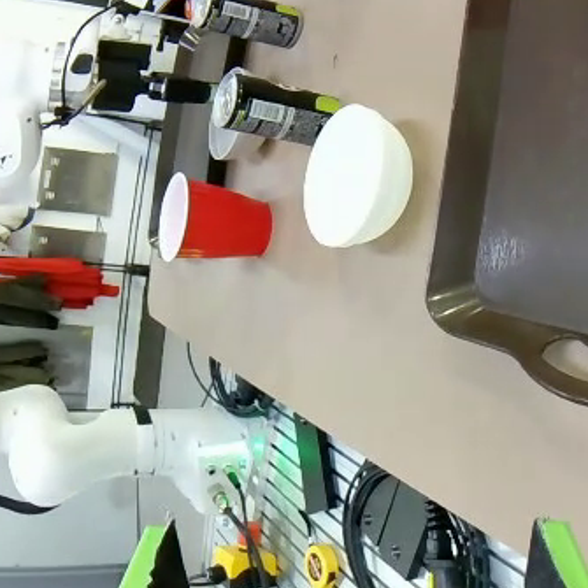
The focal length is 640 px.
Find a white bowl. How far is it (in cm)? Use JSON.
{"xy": [360, 165], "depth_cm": 45.9}
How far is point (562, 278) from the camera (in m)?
0.36
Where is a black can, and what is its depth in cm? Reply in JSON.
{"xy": [255, 106], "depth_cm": 52.7}
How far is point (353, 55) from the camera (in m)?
0.57
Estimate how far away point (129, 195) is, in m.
3.97
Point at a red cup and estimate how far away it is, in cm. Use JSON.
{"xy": [207, 220], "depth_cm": 65.0}
